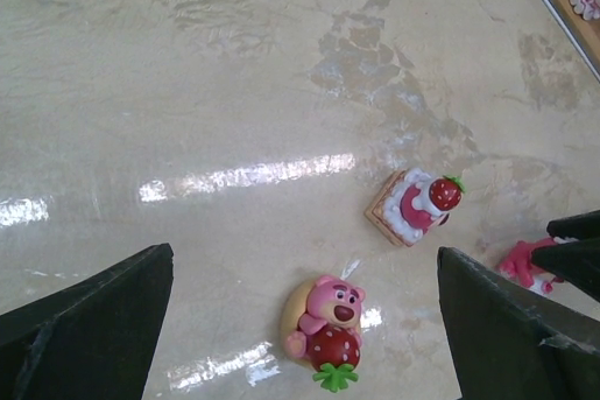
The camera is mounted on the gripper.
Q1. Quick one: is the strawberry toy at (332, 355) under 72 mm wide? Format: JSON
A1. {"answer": true}

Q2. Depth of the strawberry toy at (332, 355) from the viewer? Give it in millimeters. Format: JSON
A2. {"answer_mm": 262}

